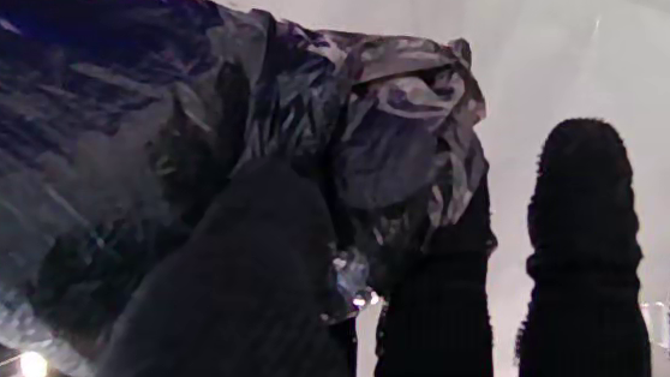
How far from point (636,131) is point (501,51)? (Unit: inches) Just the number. 6.0
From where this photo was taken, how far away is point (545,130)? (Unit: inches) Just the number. 23.7
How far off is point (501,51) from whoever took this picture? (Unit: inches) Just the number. 24.2
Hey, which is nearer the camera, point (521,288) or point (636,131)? point (636,131)
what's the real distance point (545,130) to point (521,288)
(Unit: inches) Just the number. 7.1
